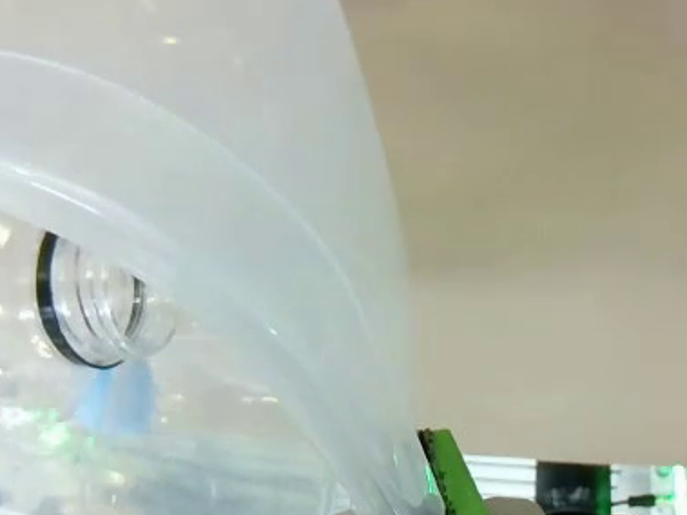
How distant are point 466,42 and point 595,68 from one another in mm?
57

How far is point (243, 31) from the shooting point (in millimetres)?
270

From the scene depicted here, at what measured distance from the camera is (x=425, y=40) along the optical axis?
0.908ft

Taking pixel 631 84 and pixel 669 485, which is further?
pixel 669 485

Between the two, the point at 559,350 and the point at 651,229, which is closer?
the point at 651,229

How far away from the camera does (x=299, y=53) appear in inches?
10.87

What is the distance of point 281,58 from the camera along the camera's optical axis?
274 millimetres

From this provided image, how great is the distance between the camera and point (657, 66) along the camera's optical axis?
0.254 meters

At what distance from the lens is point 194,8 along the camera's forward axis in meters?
0.271

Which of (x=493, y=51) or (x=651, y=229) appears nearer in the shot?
(x=493, y=51)

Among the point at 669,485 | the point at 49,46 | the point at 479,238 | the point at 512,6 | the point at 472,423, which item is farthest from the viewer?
the point at 669,485

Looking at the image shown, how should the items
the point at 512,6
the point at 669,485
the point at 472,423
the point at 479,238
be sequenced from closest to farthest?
the point at 512,6
the point at 479,238
the point at 472,423
the point at 669,485

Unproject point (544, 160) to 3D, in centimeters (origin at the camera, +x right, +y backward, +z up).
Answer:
(9.3, -29.6, 4.7)

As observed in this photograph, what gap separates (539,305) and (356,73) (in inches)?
6.27

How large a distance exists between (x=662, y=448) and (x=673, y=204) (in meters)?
0.194

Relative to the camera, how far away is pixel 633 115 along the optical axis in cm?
27.0

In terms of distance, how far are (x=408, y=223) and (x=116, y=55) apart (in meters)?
0.166

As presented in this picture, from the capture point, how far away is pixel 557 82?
0.893ft

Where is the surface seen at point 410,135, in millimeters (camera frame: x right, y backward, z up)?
(31, -307, 58)

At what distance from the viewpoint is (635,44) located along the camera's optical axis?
251 millimetres

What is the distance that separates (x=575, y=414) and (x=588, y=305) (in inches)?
3.56

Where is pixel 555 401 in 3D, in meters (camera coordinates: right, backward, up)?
(0.132, -0.389, -0.089)

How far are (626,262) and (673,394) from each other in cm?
10.9
